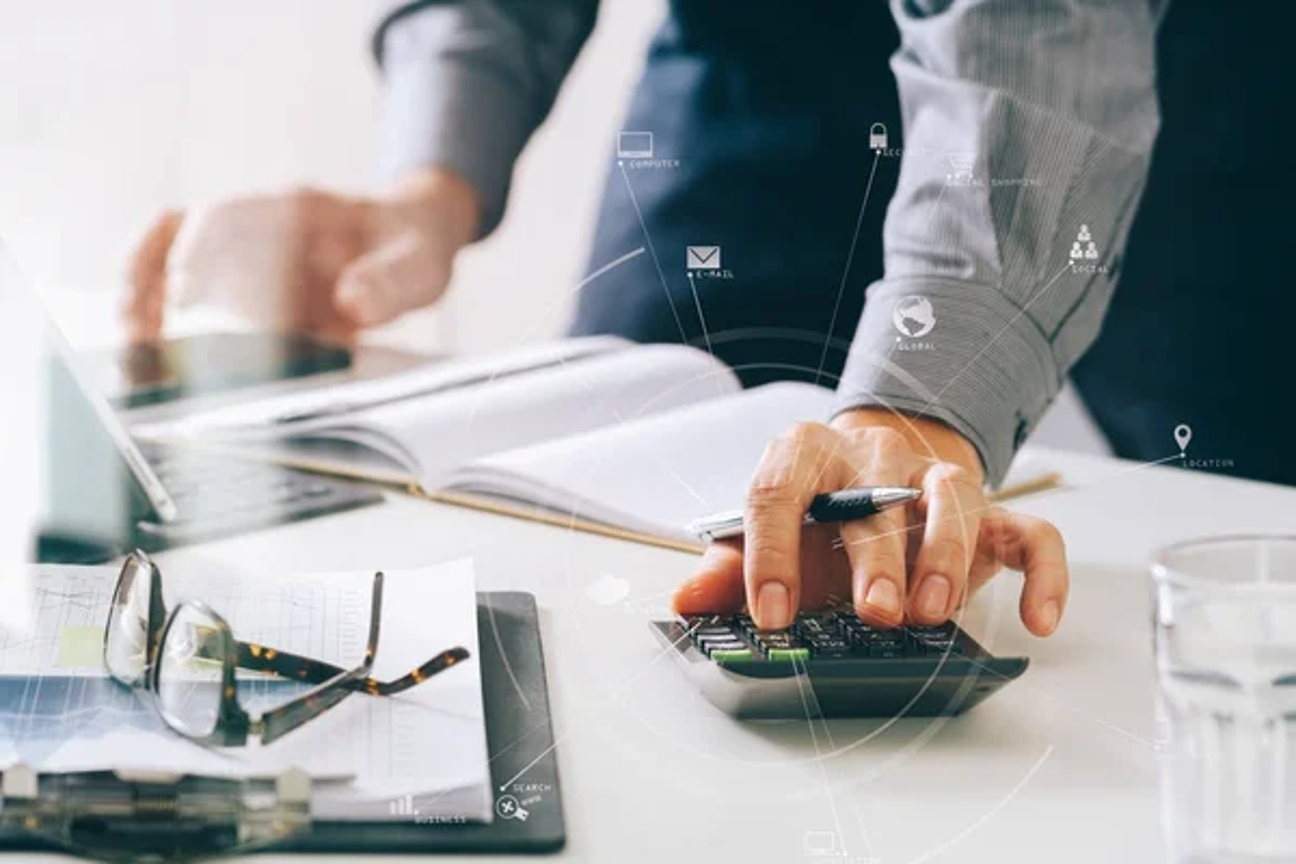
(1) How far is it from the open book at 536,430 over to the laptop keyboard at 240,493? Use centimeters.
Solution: It comes to 17.0cm.
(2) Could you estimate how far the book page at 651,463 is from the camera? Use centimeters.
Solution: The book page at 651,463 sits about 111.2cm away.
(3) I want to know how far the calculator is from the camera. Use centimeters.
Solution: It's about 92.3cm away.
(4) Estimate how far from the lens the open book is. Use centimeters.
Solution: Around 116.6cm.
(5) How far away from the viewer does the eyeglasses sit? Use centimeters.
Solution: 91.2cm or so.
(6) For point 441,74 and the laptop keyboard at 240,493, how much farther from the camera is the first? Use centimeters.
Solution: Something like 40.0cm.
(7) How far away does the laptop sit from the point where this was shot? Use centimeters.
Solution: 115.2cm or so.
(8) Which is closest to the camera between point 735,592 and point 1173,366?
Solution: Point 735,592, by the look of it.
